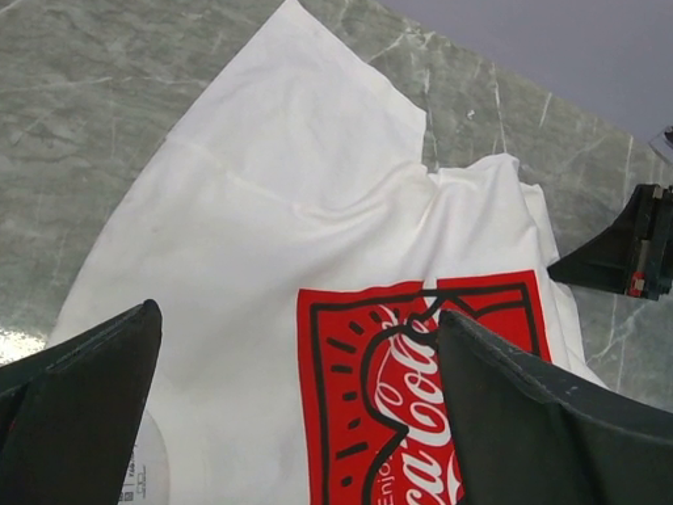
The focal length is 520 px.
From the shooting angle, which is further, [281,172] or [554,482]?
[281,172]

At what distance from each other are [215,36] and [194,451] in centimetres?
33.6

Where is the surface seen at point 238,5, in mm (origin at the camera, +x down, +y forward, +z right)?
(-223, 460, -89)

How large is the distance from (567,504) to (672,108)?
734 mm

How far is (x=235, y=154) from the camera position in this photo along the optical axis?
0.411 m

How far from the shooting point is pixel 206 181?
0.392 m

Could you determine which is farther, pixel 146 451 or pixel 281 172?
pixel 281 172

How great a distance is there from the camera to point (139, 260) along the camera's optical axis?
1.155 feet

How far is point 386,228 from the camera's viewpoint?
45.4cm

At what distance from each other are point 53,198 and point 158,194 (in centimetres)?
7.0

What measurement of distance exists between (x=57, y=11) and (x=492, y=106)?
437 millimetres

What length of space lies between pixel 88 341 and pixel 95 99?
32.1cm

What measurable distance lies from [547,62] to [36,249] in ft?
1.871

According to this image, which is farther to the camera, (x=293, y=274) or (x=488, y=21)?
(x=488, y=21)

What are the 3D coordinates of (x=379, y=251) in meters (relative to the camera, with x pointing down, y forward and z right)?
(-0.001, 0.445, 0.037)

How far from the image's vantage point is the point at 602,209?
62.1cm

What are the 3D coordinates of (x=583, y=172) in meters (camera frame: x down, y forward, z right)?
(-0.096, 0.625, 0.295)

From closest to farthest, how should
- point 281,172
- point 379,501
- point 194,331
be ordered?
point 194,331 < point 379,501 < point 281,172

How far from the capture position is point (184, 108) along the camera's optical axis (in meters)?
0.405

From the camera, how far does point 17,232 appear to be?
32.2 cm

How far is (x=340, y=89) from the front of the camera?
48.5 cm

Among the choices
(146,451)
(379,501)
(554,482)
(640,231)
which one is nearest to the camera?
(554,482)

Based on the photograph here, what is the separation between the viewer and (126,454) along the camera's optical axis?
12.4 cm
